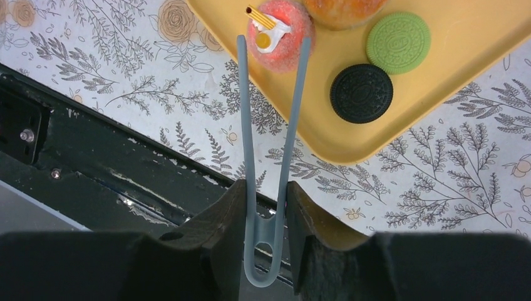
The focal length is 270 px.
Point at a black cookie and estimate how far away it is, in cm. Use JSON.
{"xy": [362, 84], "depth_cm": 20.4}
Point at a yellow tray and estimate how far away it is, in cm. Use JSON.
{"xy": [478, 28], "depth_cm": 19.3}
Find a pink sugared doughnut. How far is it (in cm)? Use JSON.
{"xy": [279, 61], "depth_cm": 20.2}
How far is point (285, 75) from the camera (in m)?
0.227
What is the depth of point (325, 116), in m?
0.227
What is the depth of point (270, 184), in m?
0.251
